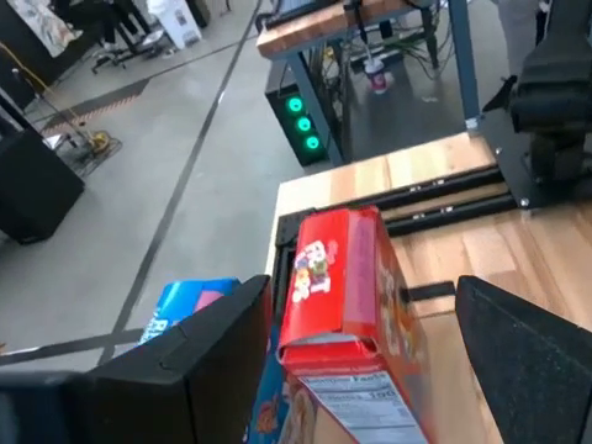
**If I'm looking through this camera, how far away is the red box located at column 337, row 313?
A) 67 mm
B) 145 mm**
B

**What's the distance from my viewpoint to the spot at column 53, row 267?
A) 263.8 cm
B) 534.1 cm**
A

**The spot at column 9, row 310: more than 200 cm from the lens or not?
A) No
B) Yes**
B

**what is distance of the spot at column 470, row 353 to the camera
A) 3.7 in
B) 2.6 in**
A

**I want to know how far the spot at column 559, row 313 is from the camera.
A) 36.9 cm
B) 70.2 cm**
A

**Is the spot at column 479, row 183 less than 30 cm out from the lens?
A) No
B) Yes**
A

